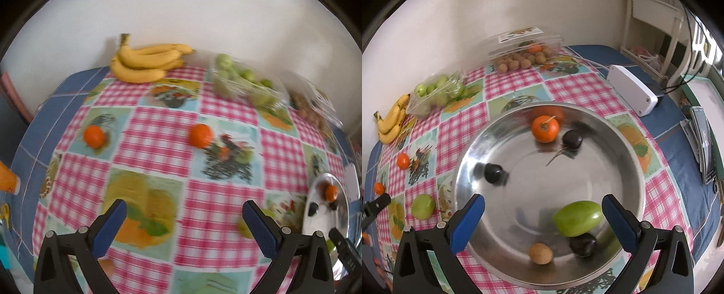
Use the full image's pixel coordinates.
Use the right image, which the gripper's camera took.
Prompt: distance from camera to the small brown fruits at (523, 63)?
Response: 0.283m

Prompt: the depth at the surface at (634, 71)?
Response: 0.275m

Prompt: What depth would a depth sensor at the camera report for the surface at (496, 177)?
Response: 0.169m

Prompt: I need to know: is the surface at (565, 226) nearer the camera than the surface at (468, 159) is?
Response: yes

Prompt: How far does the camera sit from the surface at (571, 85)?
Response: 0.247m

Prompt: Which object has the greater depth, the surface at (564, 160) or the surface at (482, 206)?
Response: the surface at (564, 160)

